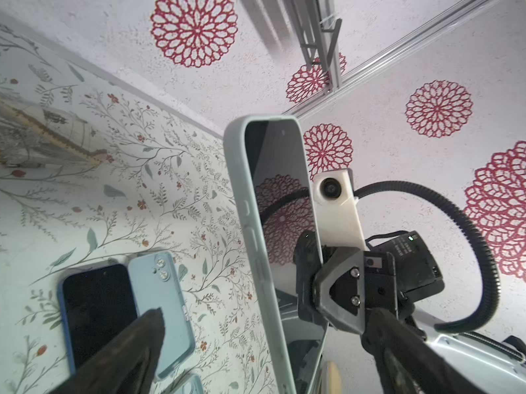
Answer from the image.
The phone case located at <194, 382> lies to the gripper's left.
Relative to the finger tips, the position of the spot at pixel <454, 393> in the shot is lower.
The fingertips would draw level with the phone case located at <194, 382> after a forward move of 10.5 centimeters.
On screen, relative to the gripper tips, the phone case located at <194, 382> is lower.
